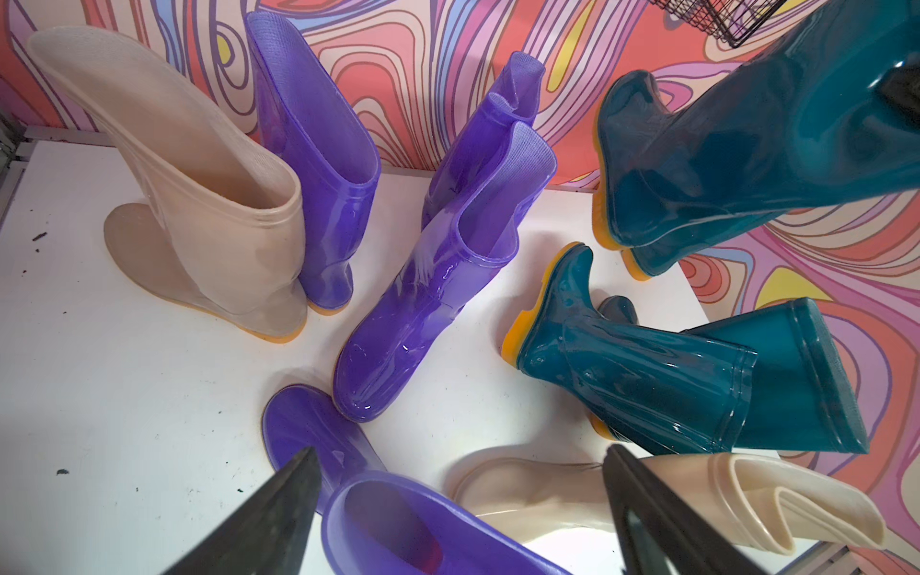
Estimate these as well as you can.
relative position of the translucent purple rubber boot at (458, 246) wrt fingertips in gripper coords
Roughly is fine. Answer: left by 0.00 meters; up by 0.00 meters; forward by 0.16 meters
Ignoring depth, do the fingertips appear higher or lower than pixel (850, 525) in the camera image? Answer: higher
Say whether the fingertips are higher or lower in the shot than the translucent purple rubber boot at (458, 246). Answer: lower
